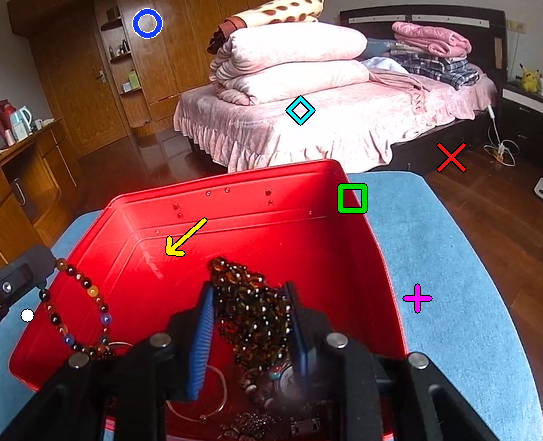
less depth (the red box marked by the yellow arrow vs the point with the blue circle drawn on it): red box marked by the yellow arrow
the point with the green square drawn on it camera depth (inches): 7.9
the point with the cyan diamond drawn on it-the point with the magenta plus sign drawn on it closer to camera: point with the magenta plus sign drawn on it
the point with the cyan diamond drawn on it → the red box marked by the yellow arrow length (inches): 29.3
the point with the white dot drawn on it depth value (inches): 9.0
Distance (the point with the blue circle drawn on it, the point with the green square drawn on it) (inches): 134.8
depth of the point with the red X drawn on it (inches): 52.1
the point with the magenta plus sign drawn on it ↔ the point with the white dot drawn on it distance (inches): 17.0
